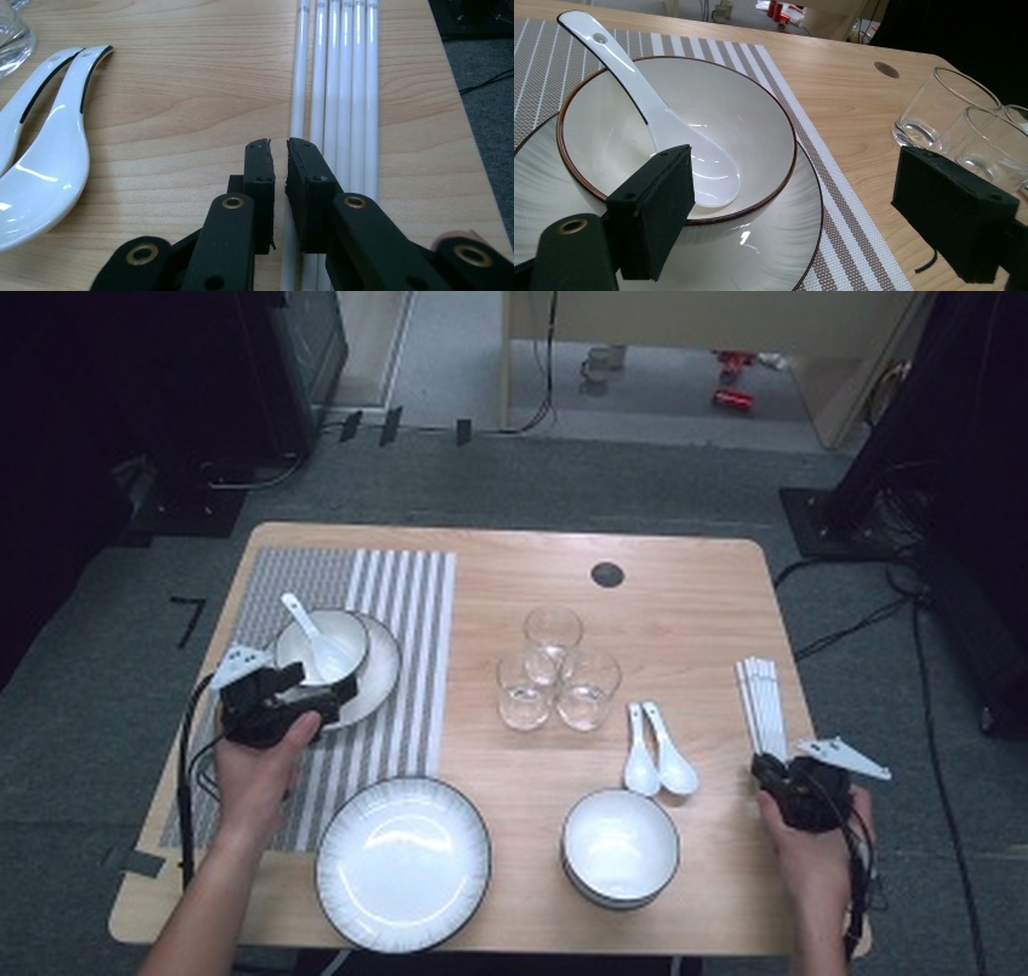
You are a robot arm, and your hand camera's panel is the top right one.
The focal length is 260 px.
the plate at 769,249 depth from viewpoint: 17.3 centimeters
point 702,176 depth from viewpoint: 16.8 centimeters
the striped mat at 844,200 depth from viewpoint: 22.8 centimeters
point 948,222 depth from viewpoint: 7.4 centimeters
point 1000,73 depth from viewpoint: 106.7 centimeters
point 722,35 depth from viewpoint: 36.6 centimeters
